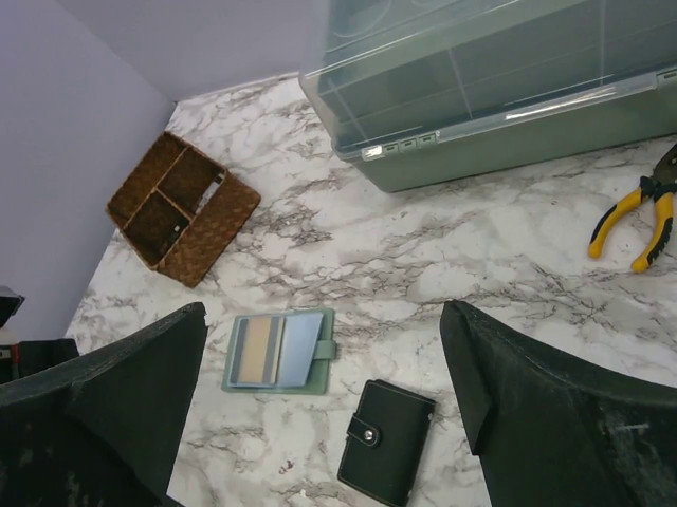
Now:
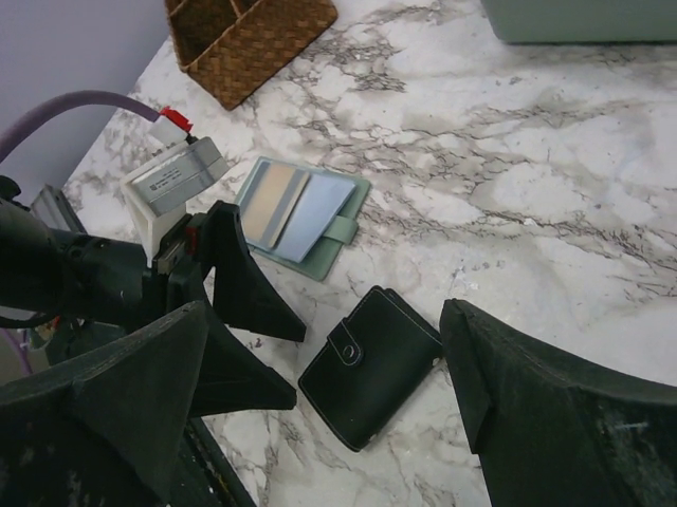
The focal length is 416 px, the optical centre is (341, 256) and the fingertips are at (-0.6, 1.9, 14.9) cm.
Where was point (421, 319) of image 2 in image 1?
[408, 391]
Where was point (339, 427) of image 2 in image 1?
[383, 495]
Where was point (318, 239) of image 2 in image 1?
[311, 362]
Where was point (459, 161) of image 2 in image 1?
[389, 275]
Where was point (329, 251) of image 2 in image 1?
[321, 369]
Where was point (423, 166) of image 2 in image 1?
[366, 286]
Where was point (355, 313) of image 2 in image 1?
[361, 405]
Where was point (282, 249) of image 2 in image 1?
[284, 380]
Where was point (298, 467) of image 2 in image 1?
out of view
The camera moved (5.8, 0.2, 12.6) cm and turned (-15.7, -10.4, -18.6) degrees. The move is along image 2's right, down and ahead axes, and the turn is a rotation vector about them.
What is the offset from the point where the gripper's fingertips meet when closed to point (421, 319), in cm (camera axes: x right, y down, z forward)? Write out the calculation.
Match in image 1: (408, 391)
Lens distortion: small
Without the rotation = (408, 391) rotated by (15.7, 10.4, 18.6) degrees = (453, 303)
Shift in x = 453 − 421 = 32 px
Pixels from centre = 453 − 341 = 112 px
Depth = (focal length × move right − pixels from centre × move ahead) / shift = (416 × 5.8 − 112 × 12.6) / 32 = (2412.8 − 1411.2) / 32 = 1001.6 / 32 = 31.3 cm
Right of the camera = (x − centre x) × depth / focal length = (421 − 341) × 31.3 / 416 = 6.0 cm
Down from the camera = (y − centre y) × depth / focal length = (319 − 256) × 31.3 / 416 = 4.7 cm
From the fingertips = (right, down, depth) − fingertips = (6.0, 4.7, 31.3) − (-0.6, 1.9, 14.9) = (6.6, 2.8, 16.4) cm
Would the fingertips close on that exact spot? no
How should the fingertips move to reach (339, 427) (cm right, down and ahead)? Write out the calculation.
Match in image 1: (383, 495)
Lens distortion: small
Without the rotation = (383, 495) rotated by (15.7, 10.4, 18.6) degrees = (396, 378)
Shift in x = 396 − 339 = 57 px
Pixels from centre = 396 − 341 = 55 px
Depth = (focal length × move right − pixels from centre × move ahead) / shift = (416 × 5.8 − 55 × 12.6) / 57 = (2412.8 − 693) / 57 = 1719.8 / 57 = 30.2 cm
Right of the camera = (x − centre x) × depth / focal length = (339 − 341) × 30.2 / 416 = -0.1 cm
Down from the camera = (y − centre y) × depth / focal length = (427 − 256) × 30.2 / 416 = 12.4 cm
From the fingertips = (right, down, depth) − fingertips = (-0.1, 12.4, 30.2) − (-0.6, 1.9, 14.9) = (0.5, 10.5, 15.3) cm
Would the fingertips close on that exact spot? no
